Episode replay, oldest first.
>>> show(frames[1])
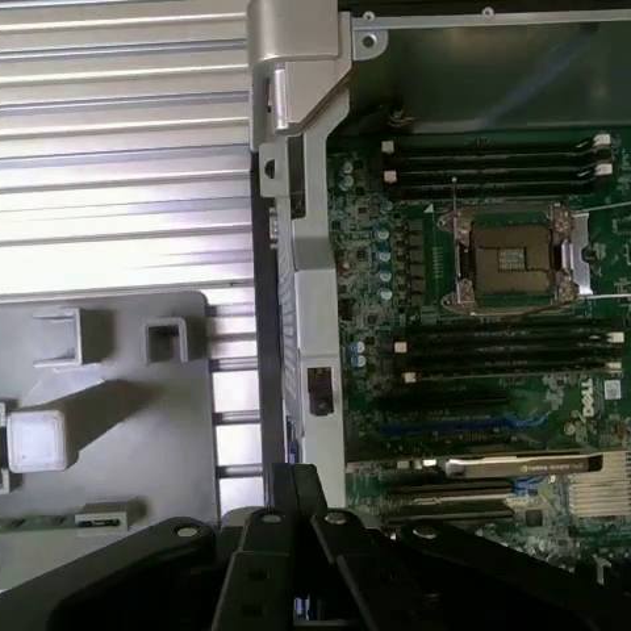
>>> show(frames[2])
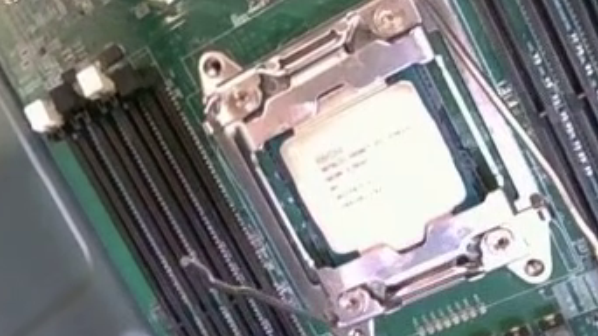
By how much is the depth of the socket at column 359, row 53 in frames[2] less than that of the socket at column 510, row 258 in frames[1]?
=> 6.8 in
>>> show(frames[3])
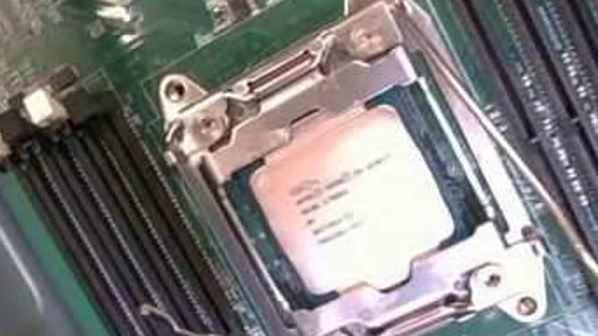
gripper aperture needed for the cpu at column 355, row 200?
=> 1.7 in
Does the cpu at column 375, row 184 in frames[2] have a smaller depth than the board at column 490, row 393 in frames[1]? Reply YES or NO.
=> YES
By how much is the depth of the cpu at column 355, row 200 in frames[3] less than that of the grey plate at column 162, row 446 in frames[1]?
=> 7.7 in
